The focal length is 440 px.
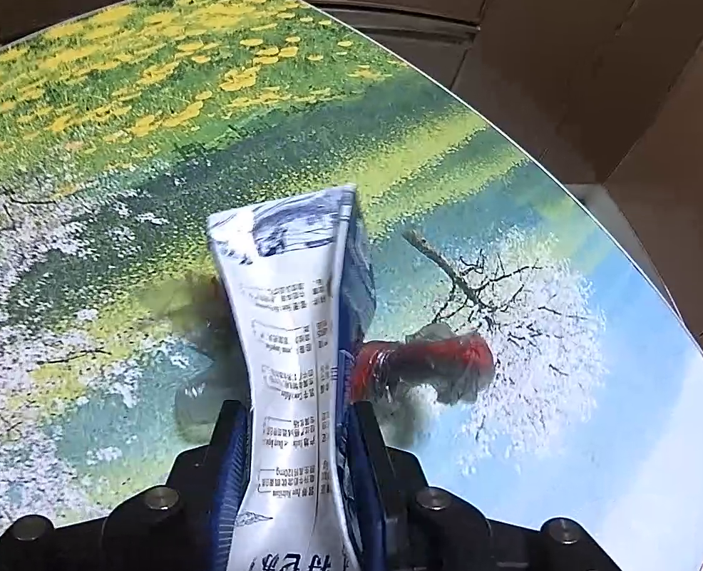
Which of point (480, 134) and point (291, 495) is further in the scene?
point (480, 134)

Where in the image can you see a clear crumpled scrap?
(201, 405)

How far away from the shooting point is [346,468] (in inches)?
3.97

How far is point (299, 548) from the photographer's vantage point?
8.5cm

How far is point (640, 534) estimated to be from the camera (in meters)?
0.150

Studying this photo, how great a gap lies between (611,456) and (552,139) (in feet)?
2.429

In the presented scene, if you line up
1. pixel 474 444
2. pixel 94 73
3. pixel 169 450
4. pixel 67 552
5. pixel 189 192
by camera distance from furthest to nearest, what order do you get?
pixel 94 73
pixel 189 192
pixel 474 444
pixel 169 450
pixel 67 552

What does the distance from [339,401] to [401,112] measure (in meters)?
0.205

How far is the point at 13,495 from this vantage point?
0.104m

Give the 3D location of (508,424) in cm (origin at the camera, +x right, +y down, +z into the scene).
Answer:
(6.5, 5.5, 16.5)

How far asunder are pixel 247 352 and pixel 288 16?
1.007ft

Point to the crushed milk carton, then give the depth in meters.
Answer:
(294, 360), 0.113 meters

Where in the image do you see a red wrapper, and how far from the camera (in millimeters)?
[422,363], 130 millimeters

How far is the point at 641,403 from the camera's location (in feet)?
0.615

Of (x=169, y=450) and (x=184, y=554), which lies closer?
(x=184, y=554)

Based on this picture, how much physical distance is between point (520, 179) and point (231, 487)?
0.237 metres

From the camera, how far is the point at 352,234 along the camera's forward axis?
13.6 centimetres

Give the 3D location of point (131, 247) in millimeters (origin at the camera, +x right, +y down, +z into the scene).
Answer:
(-91, -17, 167)

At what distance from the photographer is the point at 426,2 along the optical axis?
0.443 meters

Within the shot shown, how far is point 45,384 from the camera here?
0.128m
